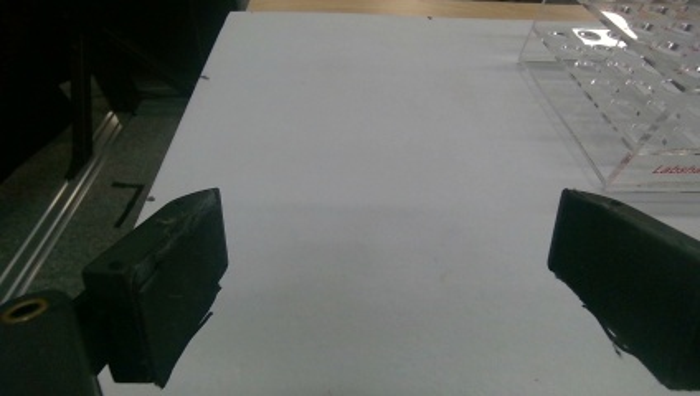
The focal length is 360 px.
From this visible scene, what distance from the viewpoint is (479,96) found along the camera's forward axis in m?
0.278

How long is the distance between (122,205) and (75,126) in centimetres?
27.9

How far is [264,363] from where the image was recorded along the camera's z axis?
142 mm

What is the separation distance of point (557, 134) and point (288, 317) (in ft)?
0.724

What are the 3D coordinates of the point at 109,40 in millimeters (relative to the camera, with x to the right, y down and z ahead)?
(-703, -463, 1041)

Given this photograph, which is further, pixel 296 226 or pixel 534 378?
pixel 296 226

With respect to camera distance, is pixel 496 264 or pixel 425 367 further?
pixel 496 264

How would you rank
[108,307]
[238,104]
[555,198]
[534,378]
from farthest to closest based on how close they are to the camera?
[238,104], [555,198], [534,378], [108,307]

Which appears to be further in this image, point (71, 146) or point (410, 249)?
point (71, 146)

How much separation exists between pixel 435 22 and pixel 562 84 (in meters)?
0.143

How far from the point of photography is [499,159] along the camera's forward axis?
23.1cm

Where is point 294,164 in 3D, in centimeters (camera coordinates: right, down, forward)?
(-3.3, -2.1, 21.8)

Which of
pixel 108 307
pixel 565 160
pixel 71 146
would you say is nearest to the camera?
pixel 108 307

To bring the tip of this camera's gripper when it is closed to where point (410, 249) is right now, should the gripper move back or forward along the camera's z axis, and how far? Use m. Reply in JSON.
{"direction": "forward", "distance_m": 0.069}

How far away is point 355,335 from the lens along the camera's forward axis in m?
0.151

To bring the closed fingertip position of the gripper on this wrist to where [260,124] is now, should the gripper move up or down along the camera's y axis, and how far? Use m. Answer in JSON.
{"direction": "up", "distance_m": 0.051}

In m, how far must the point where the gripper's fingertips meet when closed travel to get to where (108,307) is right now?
0.074

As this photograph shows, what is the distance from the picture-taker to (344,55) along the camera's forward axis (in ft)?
1.015

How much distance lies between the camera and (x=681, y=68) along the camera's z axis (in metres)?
0.177

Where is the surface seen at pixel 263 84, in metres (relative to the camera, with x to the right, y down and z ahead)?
(-0.066, -0.086, 0.272)

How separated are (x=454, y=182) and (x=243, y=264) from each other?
12.8cm

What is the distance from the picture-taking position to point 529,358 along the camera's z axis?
0.149 m

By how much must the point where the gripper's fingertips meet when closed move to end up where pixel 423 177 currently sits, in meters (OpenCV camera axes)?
(0.034, -0.014, 0.104)

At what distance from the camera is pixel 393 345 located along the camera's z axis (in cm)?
14.9

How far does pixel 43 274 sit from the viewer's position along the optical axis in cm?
82.5

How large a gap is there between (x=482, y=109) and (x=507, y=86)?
4.5 cm

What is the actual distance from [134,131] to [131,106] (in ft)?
0.338
